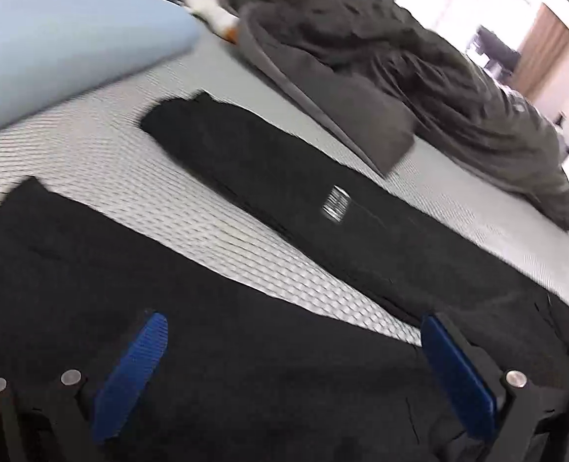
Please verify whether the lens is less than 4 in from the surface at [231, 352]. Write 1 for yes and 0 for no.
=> 0
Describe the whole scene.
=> A pair of black trousers is spread out on a bed with a light grey textured cover, with a small pale label or print on one leg. A dark grey duvet is bunched up behind it, and a light blue item, perhaps a pillow, sits at the upper left. The gripper's two fingers reach in from the bottom corners, and a bright area with a brownish curtain is visible at the upper right.
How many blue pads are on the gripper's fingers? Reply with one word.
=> Two
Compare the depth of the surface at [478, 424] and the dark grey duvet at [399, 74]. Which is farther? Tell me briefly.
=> It would be the dark grey duvet at [399, 74].
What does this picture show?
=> A gripper is held over black trousers laid out on a bed, with a crumpled dark grey duvet behind them.
